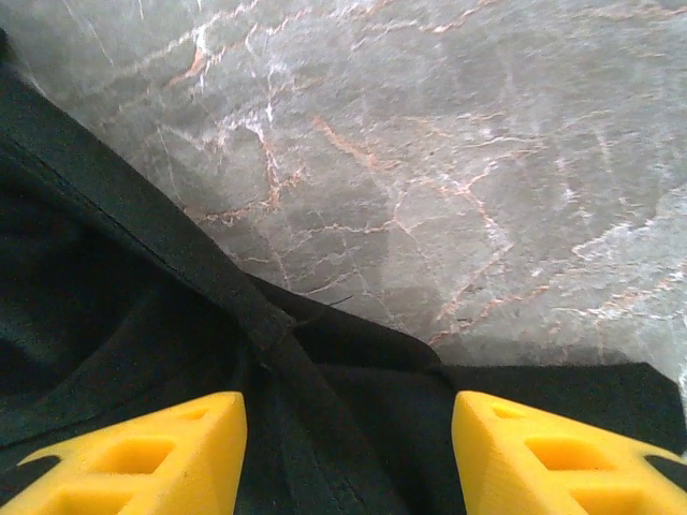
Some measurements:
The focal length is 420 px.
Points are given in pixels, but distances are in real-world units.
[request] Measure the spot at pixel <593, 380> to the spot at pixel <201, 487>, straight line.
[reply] 121 millimetres
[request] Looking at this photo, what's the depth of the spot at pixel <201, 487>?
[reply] 68 millimetres
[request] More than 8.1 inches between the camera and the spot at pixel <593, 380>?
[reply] no
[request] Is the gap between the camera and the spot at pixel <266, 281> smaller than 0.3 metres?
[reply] yes
